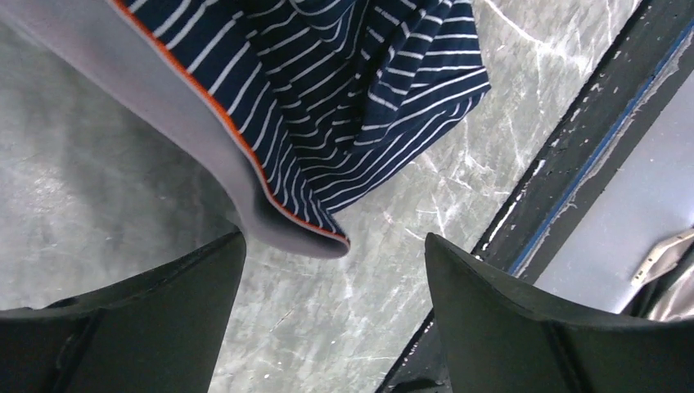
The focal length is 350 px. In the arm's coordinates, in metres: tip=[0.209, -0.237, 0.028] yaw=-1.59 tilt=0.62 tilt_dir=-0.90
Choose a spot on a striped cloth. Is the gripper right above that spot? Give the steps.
Striped cloth: pixel (340, 81)
Going straight down, the gripper lands at: (330, 238)
Error right in the picture ≈ 0.004 m
Error up in the picture ≈ 0.065 m
Picture right, in the arm's axes = (cos(yaw), sin(yaw)) = (cos(-1.59), sin(-1.59)) = (-0.019, -1.000)
Picture up, in the arm's axes = (-sin(yaw), cos(yaw)) = (1.000, -0.019)
Move = error right · picture right + error up · picture up = 0.004 · (-0.019, -1.000) + 0.065 · (1.000, -0.019) = (0.065, -0.005) m
Goal = tip + move = (0.209, -0.237) + (0.065, -0.005) = (0.274, -0.242) m
Length of the move = √(0.065² + (-0.005)²) = 0.065 m
Lined up (within 0.02 m)? 0.065 ≥ 0.02, so no
